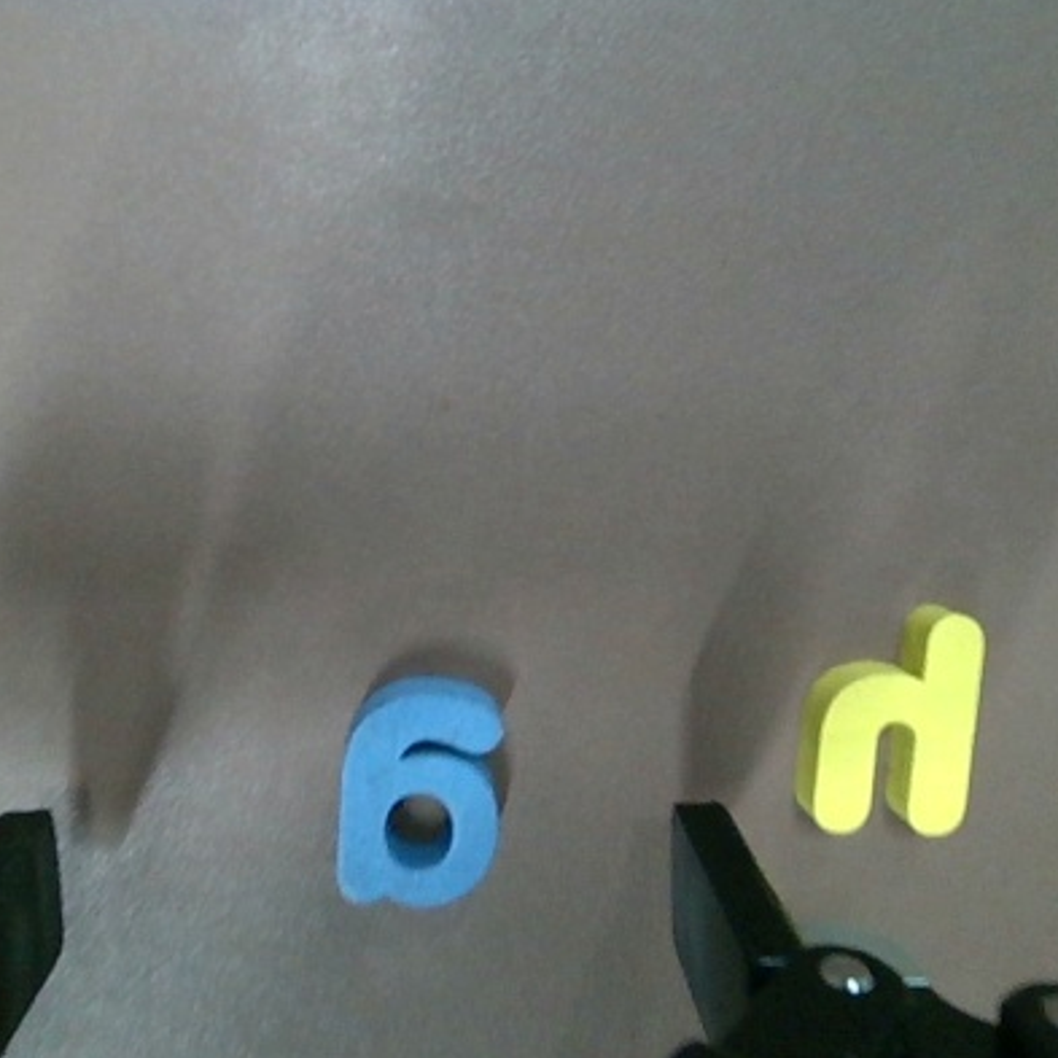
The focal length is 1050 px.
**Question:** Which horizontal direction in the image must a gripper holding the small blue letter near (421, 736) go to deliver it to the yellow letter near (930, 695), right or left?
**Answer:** Right

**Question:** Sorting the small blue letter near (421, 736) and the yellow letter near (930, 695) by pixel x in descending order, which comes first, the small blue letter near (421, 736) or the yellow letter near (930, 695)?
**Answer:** The yellow letter

